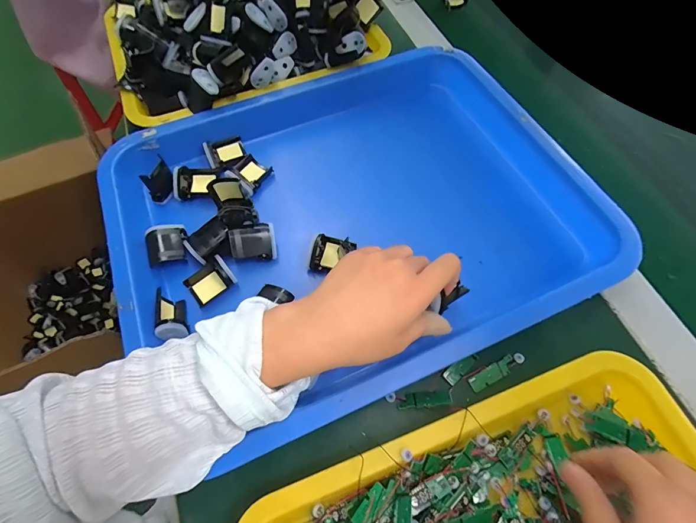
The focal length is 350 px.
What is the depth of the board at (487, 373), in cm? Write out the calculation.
Endpoints: (470, 387), (513, 361)
Real size ≈ 4.2 cm
Size in pixels = √((513 − 470)² + (387 − 361)²) = 50 px
Distance from the camera = focal length × real size ÷ size in pixels = 350 × 4.2 ÷ 50 = 29.4 cm
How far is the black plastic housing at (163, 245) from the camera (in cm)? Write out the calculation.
Endpoints: (145, 236), (187, 236)
Real size ≈ 4.0 cm
Size in pixels = 187 − 145 = 42 px
Distance from the camera = focal length × real size ÷ size in pixels = 350 × 4.0 ÷ 42 = 33.3 cm
